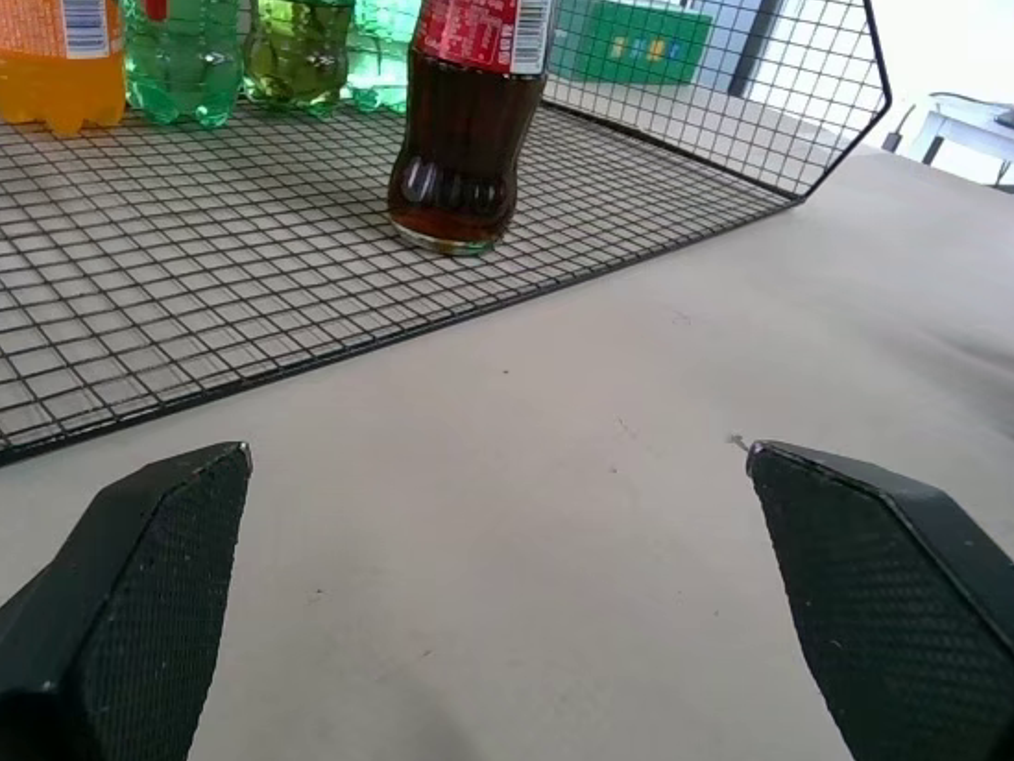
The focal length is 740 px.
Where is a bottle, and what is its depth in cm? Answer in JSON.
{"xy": [482, 34], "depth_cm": 26.4}
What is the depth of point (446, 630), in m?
0.150
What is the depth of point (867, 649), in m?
0.076
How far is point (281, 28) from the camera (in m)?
0.387
